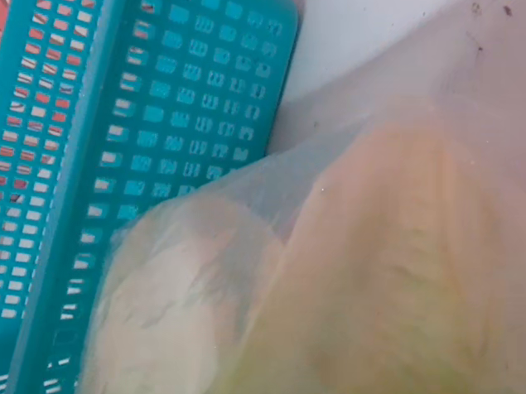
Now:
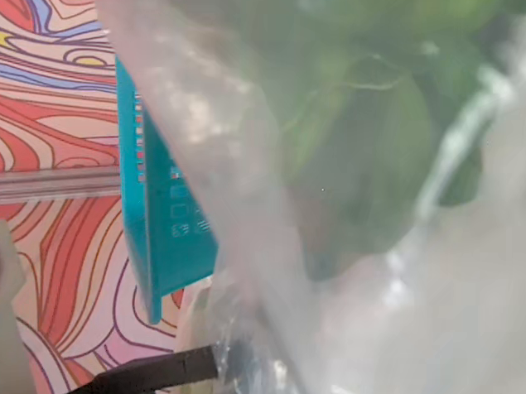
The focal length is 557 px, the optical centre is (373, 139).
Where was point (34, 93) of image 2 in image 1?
out of view
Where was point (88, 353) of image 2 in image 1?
out of view
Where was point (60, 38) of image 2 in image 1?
out of view
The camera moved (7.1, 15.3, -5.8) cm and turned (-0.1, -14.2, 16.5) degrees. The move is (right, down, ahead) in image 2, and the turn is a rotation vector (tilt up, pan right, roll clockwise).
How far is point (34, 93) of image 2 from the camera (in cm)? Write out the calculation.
Same point in image 1: out of view, so can't triangulate
Estimated depth ≈ 76.3 cm
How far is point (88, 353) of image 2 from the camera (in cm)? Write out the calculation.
Same point in image 1: out of view, so can't triangulate
Estimated depth ≈ 81.6 cm
